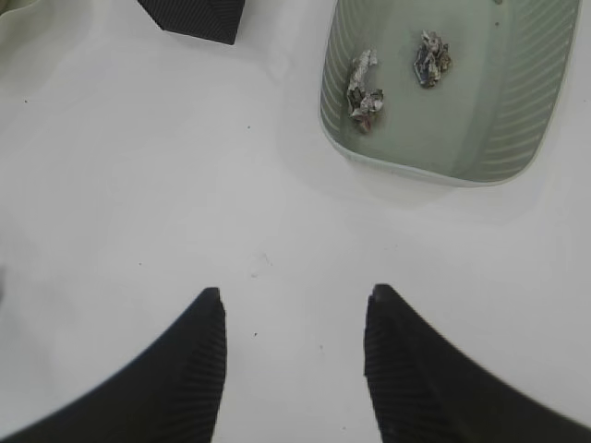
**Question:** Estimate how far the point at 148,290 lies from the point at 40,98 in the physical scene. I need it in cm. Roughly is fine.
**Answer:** 21 centimetres

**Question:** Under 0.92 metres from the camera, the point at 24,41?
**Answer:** yes

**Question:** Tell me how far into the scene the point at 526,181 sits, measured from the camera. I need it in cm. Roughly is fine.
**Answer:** 38 centimetres

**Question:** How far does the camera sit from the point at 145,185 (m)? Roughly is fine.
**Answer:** 0.41 metres

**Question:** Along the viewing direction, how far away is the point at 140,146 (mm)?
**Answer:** 416 millimetres

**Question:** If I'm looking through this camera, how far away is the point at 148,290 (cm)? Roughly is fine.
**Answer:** 40 centimetres

